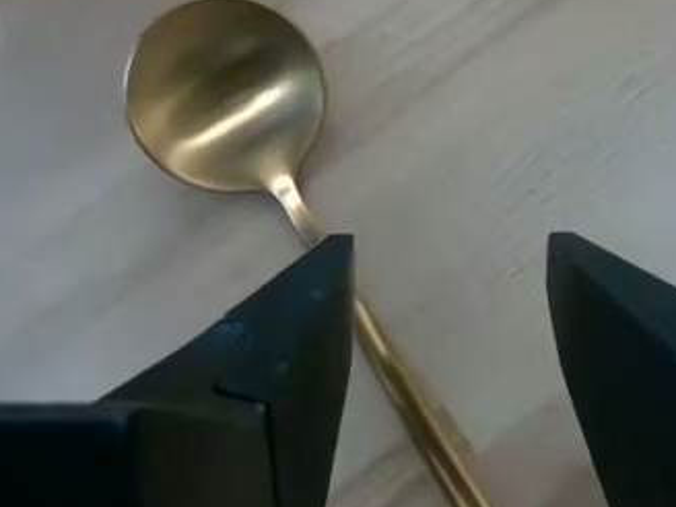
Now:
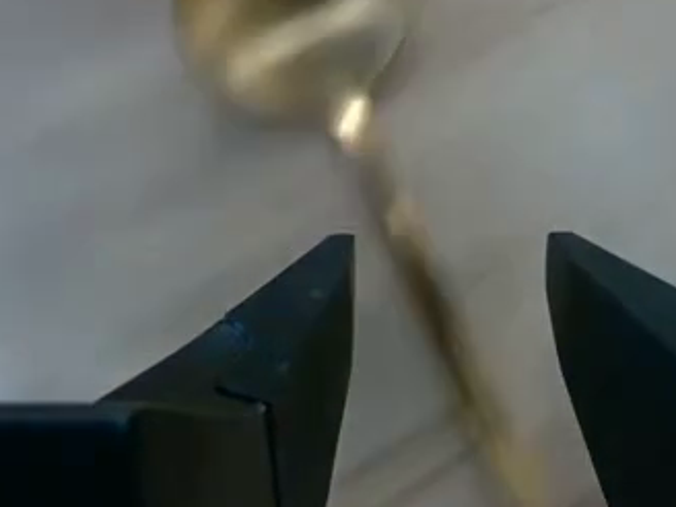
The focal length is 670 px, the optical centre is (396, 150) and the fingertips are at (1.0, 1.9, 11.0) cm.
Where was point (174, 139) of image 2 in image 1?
[143, 224]
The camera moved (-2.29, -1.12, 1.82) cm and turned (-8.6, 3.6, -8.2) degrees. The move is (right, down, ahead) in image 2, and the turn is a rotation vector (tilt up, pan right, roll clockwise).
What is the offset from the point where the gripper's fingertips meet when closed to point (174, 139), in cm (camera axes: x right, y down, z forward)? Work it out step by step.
Same point in image 1: (143, 224)
Lens distortion: small
Corrected for the turn = (143, 224) rotated by (8.6, -3.6, 8.2) degrees = (93, 83)
Shift in x = 93 - 174 = -81 px
Pixels from centre = 93 - 396 = -303 px
Depth = (focal length * move right - pixels from centre * move ahead) / shift = (670 * (-2.29) - (-303) * 1.82) / (-81) = (-1534.3 - (-551.46)) / (-81) = -982.84 / (-81) = 12.1 cm
Right of the camera = (x - centre x) * depth / focal length = (174 - 396) * 12.1 / 670 = -4.0 cm
Down from the camera = (y - centre y) * depth / focal length = (139 - 150) * 12.1 / 670 = -0.2 cm
Offset = (right, down, depth) - fingertips = (-4.0, -0.2, 12.1) - (1.0, 1.9, 11.0) = (-5.0, -2.1, 1.1) cm
Is that point where the fingertips would close? no
